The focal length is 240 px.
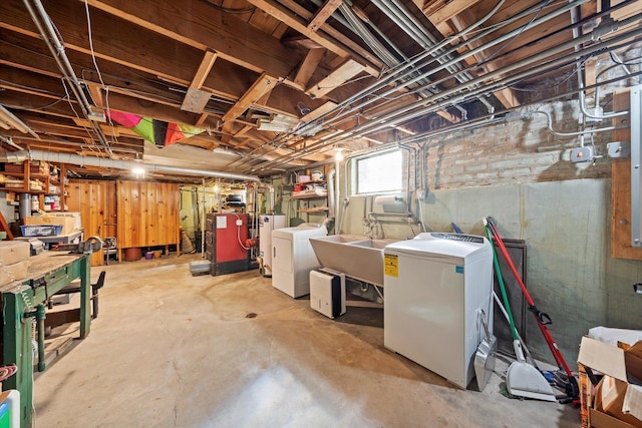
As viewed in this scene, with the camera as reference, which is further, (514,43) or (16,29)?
(514,43)

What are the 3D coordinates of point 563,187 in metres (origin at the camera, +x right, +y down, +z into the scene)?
(2.08, -0.22, 2.03)

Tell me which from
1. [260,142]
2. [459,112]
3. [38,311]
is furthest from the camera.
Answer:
[260,142]

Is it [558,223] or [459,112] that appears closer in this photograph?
[558,223]

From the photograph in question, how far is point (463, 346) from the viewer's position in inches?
71.6

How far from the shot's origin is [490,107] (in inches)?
84.3

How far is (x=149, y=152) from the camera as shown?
375cm

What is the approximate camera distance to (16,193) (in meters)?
3.77

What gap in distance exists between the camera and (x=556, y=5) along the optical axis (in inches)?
48.1

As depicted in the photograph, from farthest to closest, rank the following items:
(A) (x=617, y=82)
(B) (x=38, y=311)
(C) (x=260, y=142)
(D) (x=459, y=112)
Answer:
1. (C) (x=260, y=142)
2. (D) (x=459, y=112)
3. (A) (x=617, y=82)
4. (B) (x=38, y=311)

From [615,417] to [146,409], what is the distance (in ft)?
8.87

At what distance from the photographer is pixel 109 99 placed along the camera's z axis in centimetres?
208

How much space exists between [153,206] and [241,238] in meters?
3.16

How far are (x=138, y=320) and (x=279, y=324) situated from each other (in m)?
1.78

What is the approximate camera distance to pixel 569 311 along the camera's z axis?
2047 mm

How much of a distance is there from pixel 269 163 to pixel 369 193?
6.86 ft

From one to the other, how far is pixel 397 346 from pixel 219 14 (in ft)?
9.50

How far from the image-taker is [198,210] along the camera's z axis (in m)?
8.42

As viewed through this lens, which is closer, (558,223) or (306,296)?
(558,223)

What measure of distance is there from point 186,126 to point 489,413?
11.9 ft

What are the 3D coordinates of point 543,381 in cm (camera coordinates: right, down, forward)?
(167, 126, 178)

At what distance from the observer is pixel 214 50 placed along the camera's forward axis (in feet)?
4.64

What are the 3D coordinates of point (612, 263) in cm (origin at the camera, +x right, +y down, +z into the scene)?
(230, 39, 186)
